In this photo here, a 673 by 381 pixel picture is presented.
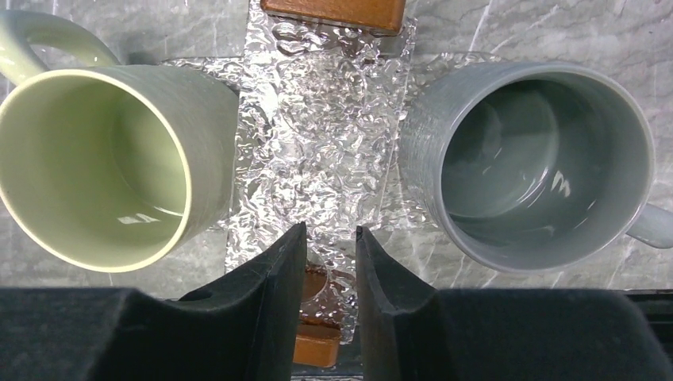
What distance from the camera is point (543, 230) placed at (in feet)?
0.591

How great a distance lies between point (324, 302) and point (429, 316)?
6.22 inches

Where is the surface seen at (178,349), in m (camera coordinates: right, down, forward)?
(-0.021, 0.021, 0.044)

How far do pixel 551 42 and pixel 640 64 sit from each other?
5.7cm

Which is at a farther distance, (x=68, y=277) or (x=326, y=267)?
(x=68, y=277)

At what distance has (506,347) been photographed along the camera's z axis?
0.030 meters

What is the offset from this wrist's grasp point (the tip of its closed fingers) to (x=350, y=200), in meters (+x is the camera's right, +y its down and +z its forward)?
(0.010, -0.013, 0.022)

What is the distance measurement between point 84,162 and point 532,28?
10.79 inches

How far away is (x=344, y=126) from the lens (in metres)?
0.163

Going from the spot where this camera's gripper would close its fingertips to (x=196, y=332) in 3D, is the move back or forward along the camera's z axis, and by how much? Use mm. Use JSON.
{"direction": "back", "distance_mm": 103}

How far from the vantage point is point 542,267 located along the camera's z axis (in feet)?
0.502

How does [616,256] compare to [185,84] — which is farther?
[616,256]

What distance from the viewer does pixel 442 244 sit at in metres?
0.248

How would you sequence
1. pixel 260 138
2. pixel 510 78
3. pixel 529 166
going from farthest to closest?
pixel 529 166 → pixel 260 138 → pixel 510 78

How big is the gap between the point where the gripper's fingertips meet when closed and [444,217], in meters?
0.050

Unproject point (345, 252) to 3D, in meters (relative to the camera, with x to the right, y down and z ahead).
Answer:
(0.002, 0.033, 0.179)

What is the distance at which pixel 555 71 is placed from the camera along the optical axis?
0.427 feet

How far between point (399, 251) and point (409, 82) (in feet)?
0.386

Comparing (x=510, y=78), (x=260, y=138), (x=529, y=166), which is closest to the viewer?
(x=510, y=78)

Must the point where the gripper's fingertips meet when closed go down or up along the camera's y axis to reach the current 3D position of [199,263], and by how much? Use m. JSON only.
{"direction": "down", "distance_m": 0.038}

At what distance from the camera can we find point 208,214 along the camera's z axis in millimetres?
170

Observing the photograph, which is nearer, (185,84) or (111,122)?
(185,84)

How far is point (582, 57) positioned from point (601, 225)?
117mm

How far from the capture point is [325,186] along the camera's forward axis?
170 mm

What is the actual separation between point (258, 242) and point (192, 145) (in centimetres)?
5.9

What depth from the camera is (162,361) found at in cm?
4.1

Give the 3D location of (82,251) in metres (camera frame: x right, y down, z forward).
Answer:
(-0.125, 0.030, 0.164)
